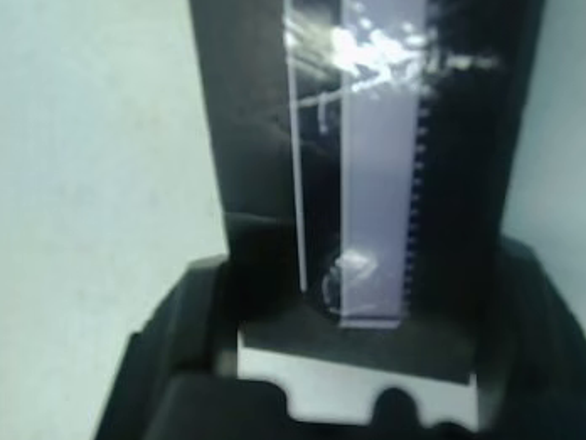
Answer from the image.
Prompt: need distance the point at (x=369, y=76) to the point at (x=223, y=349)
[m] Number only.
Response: 0.052

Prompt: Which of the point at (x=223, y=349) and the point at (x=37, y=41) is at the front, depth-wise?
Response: point at (x=223, y=349)

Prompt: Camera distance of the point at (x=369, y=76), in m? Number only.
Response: 0.081

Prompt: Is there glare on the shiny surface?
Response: Yes, bright reflections show on it.

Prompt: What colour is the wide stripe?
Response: Pale lavender-grey.

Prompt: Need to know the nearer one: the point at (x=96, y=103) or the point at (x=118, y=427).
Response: point at (x=118, y=427)

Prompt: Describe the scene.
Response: A dark, shiny, flat object with a pale stripe down it extends from the top of the view to between black gripper parts at the bottom. The background is a plain, pale surface, and the picture is somewhat blurry.

